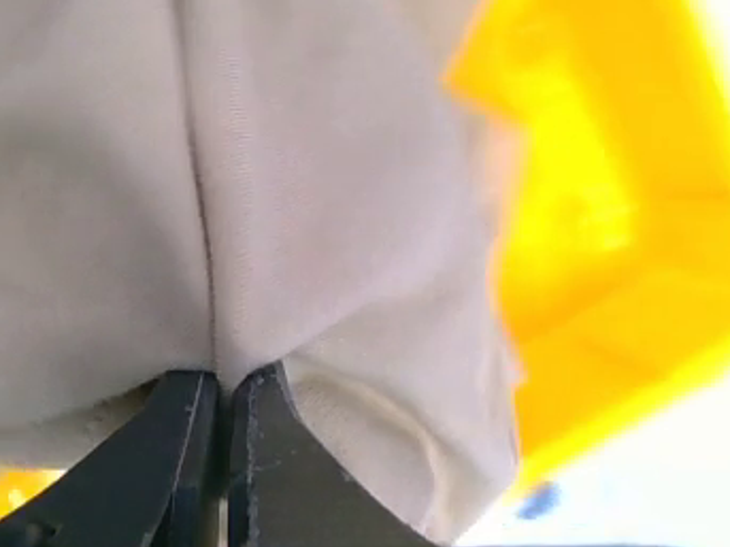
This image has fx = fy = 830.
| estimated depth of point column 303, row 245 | 0.135 metres |
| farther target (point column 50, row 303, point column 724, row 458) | point column 724, row 458 |
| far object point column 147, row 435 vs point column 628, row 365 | point column 628, row 365 |
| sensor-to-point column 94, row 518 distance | 0.074 metres |
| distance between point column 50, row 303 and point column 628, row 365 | 0.217 metres |
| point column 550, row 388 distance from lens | 0.298 metres |
